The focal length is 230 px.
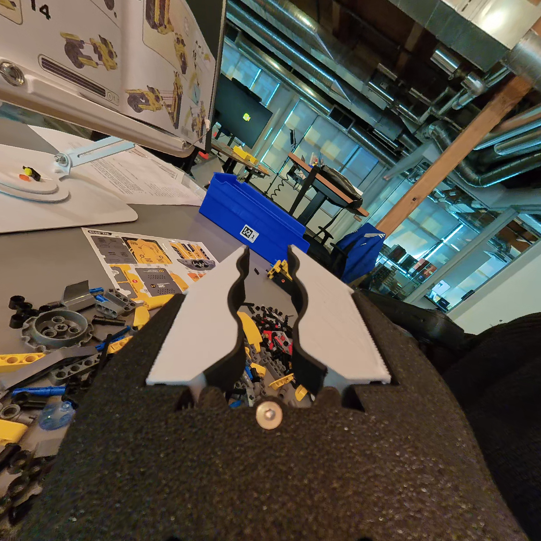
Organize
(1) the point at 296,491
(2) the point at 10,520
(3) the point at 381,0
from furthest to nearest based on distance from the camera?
(3) the point at 381,0 → (2) the point at 10,520 → (1) the point at 296,491

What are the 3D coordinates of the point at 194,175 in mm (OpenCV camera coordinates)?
(-982, -1234, 2937)

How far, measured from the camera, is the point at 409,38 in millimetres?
2934

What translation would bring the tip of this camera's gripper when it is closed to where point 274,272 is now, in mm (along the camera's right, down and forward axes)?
(8, 20, 352)

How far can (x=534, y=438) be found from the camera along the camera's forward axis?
0.718ft

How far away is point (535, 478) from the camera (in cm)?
20.3

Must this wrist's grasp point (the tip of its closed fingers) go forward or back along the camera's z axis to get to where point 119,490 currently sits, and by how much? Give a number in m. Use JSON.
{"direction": "back", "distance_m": 0.111}

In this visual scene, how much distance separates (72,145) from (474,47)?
302.6cm

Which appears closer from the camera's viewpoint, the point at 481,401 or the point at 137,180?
the point at 481,401

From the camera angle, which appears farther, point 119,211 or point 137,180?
point 137,180

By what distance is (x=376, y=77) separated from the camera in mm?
3816

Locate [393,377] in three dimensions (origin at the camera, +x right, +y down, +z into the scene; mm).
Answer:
(35, 30, 64)

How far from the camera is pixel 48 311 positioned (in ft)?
0.552

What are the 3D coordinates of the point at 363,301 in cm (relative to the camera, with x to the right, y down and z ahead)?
(3.7, 1.2, 9.1)

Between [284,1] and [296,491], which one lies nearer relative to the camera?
[296,491]

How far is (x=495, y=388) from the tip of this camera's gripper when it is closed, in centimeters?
33.7

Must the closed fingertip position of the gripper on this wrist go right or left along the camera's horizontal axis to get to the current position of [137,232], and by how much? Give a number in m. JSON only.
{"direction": "left", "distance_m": 0.199}

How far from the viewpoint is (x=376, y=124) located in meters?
4.689

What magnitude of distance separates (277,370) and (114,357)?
0.239 m

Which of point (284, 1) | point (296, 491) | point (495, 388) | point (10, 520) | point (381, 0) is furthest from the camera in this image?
point (284, 1)

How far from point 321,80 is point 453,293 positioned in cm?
489.8

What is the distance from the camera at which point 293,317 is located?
43.0 centimetres

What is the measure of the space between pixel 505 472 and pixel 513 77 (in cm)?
350.7

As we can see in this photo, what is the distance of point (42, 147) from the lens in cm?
36.0

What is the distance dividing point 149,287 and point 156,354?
22.8 cm

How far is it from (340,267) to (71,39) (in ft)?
8.054

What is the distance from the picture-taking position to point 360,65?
3883 mm
